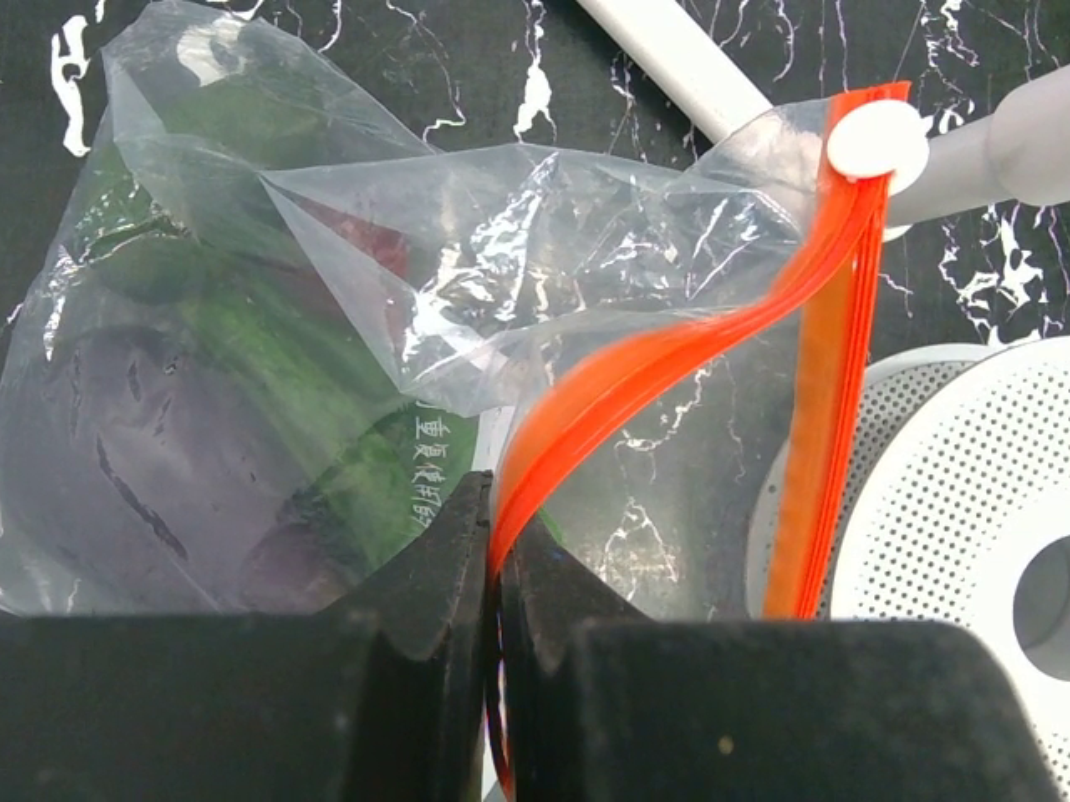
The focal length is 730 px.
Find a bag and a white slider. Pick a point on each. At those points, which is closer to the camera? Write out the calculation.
Bag: at (310, 318), depth ≈ 26.9 cm
White slider: at (878, 139), depth ≈ 12.9 cm
Comparison: 12.9 < 26.9
Answer: white slider
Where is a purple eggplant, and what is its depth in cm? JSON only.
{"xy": [117, 451], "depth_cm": 27.6}
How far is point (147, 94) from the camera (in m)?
0.27
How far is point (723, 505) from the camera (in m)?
0.31
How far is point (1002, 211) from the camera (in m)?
0.32
